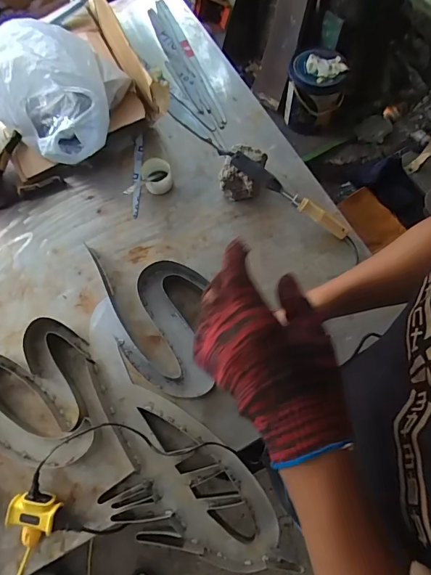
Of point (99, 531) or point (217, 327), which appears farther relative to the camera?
point (99, 531)

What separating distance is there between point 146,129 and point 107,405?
66.4 cm

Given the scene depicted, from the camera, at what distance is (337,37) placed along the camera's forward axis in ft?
5.300

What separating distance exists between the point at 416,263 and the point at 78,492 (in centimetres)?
69.7

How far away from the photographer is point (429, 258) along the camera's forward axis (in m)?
0.525

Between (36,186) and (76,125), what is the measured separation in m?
0.193

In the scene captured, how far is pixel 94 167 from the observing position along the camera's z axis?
99.8cm

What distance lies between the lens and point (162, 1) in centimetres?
119.4

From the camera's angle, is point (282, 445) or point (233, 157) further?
point (233, 157)

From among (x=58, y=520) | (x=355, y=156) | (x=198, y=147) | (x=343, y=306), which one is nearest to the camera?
(x=343, y=306)

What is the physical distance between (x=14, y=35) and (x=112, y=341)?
27.19 inches

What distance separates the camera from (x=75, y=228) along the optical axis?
3.095 feet

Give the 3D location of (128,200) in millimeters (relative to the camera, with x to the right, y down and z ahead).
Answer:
(-208, -206, 970)

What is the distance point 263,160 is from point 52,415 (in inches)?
27.66

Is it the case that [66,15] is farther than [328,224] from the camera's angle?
Yes

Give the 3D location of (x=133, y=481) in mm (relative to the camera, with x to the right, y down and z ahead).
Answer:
(-150, 356, 749)

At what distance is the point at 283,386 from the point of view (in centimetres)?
28.5

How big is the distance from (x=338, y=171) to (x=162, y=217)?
1.102m

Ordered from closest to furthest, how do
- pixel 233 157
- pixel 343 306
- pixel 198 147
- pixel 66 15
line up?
pixel 343 306, pixel 233 157, pixel 198 147, pixel 66 15

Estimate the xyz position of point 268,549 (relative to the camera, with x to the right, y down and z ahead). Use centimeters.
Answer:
(9.1, 45.4, 70.7)

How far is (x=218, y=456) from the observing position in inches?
29.75

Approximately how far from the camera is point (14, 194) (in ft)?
3.168

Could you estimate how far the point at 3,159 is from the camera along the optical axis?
988 millimetres
